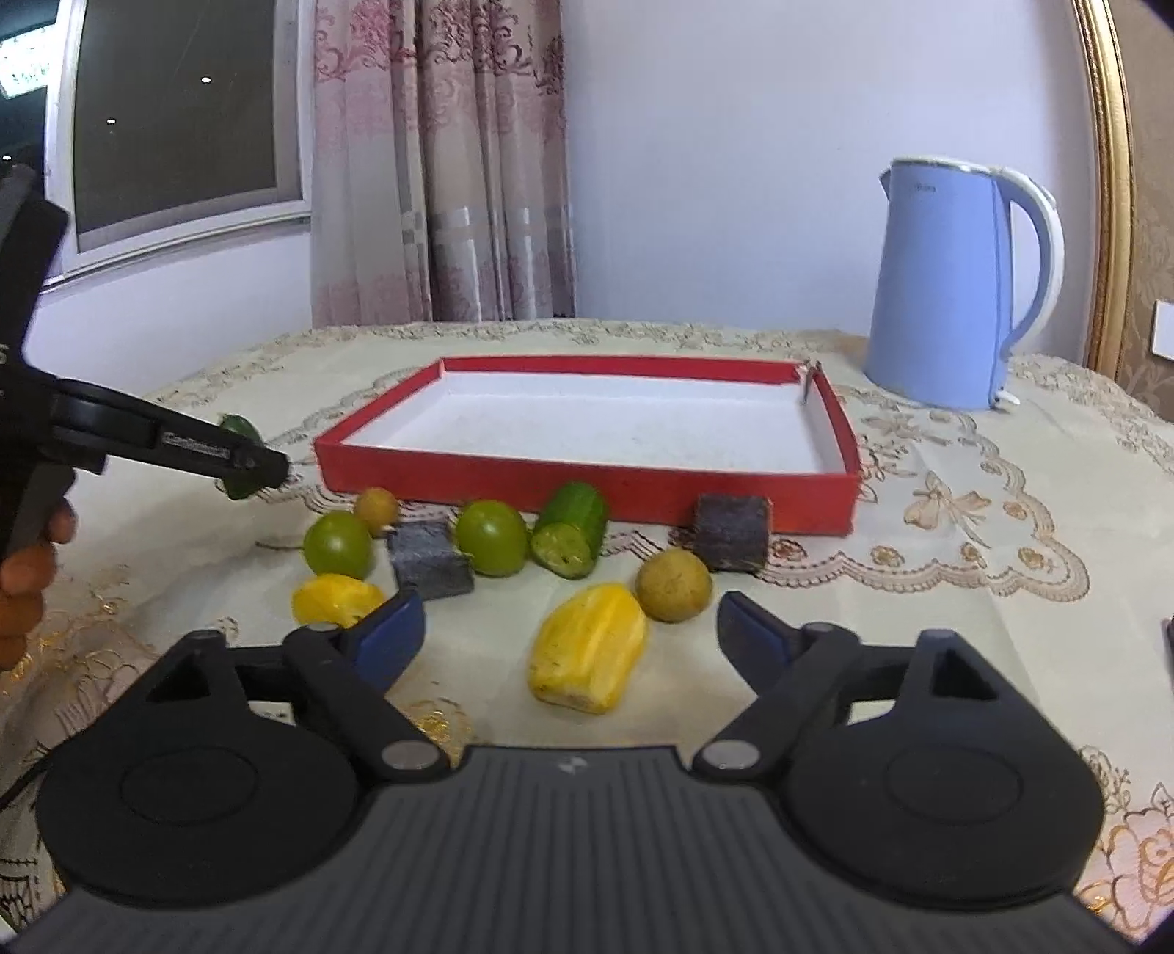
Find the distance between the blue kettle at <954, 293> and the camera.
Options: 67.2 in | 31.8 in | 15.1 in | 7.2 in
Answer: 15.1 in
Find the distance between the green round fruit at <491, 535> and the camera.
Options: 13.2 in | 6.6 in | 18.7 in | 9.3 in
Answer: 9.3 in
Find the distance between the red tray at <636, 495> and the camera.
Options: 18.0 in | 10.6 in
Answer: 10.6 in
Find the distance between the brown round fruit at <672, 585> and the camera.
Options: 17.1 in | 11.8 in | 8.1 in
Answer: 8.1 in
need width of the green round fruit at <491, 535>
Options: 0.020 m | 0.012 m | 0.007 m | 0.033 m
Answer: 0.033 m
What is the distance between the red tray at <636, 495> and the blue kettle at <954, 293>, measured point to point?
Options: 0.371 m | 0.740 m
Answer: 0.371 m
